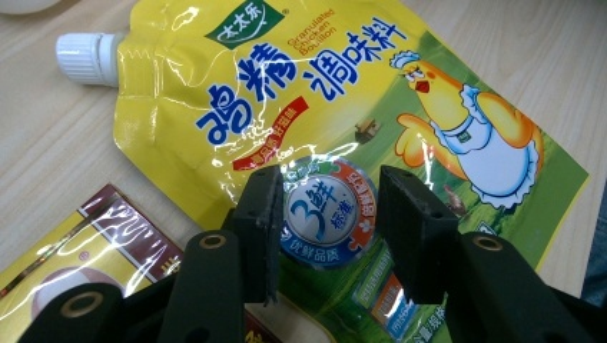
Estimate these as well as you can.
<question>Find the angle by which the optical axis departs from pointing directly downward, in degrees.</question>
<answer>22°</answer>
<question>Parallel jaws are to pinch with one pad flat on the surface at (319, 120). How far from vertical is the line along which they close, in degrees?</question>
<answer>12°</answer>
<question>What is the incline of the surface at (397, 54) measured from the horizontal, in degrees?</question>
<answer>9°</answer>
